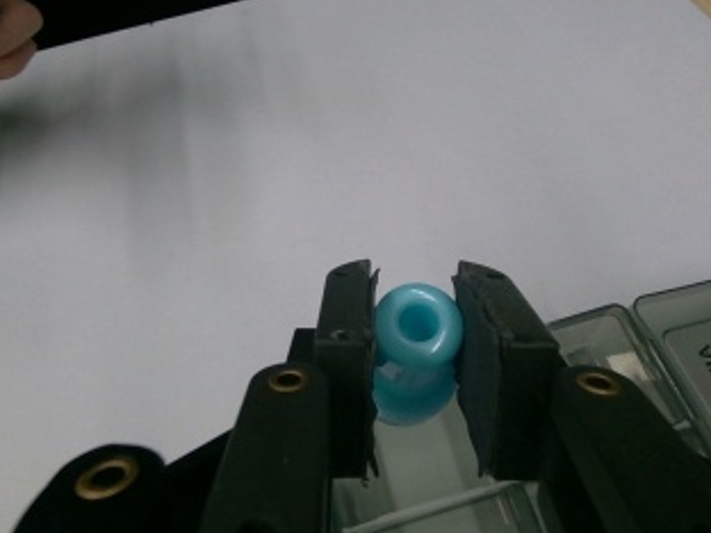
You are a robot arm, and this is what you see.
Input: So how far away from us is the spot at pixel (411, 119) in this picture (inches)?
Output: Estimated at 12.4 inches.
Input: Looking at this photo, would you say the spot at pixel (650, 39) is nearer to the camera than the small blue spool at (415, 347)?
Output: Nope
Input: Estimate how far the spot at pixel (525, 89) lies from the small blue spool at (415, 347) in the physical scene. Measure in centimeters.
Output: About 27.7 centimeters apart.
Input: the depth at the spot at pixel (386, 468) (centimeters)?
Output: About 21.4 centimeters from the camera.
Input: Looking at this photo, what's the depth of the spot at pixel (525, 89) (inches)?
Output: I'd say 12.5 inches.
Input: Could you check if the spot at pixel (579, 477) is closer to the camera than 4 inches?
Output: Yep
